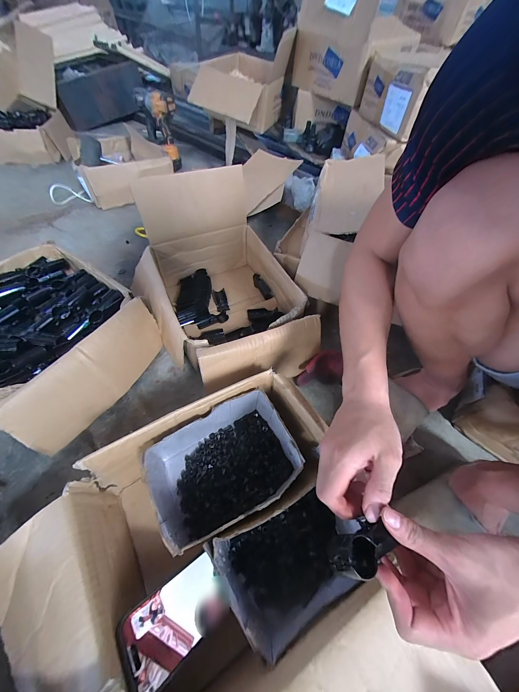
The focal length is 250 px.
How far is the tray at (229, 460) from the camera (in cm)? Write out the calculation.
Edges: (155, 509), (289, 432)
True size ≈ 25.1 cm
Size in the image = √((289 − 155)² + (509 − 432)²) = 155 px
Distance from the camera = focal length × true size / size in the image = 250 × 25.1 / 155 = 40.5 cm
